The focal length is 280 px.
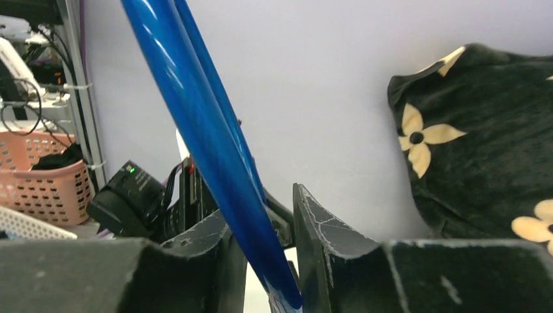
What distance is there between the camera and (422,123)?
0.55 m

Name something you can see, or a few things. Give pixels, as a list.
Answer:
- blue cable (209, 131)

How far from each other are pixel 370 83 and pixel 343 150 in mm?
155

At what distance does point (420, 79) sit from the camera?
0.50m

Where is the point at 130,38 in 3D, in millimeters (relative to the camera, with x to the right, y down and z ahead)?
(-269, -222, 521)

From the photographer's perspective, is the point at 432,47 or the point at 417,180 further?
the point at 417,180

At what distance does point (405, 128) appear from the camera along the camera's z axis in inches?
22.22

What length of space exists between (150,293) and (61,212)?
2.571 feet

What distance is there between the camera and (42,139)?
0.75 metres

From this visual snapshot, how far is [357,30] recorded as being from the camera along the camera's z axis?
0.52 m

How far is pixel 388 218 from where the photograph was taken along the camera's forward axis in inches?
28.35

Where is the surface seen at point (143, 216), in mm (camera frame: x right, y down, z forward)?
(-134, 60, 285)

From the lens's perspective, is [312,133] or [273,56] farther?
[312,133]

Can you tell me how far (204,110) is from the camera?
7.1 centimetres

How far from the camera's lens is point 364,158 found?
0.64 meters

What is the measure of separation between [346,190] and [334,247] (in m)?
0.64

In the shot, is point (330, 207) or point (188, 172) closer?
point (188, 172)

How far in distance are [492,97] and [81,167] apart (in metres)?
0.82
